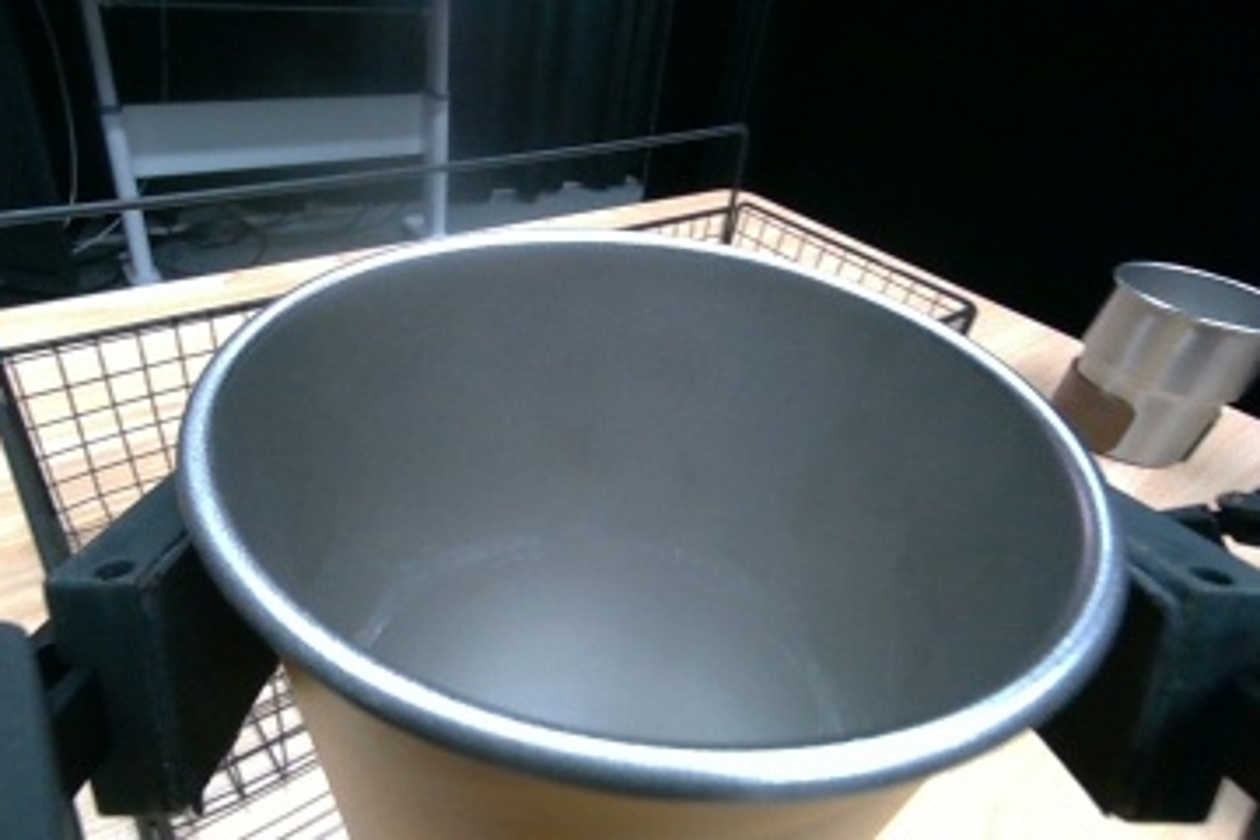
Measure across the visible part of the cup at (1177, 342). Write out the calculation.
Real span ≈ 10.8 cm
Edge pixels: (1121, 459), (1211, 273)
Span in the image = √((1211 − 1121)² + (459 − 273)²) = 207 px
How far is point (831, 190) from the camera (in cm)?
141.8
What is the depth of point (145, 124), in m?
1.539
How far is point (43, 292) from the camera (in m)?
1.653
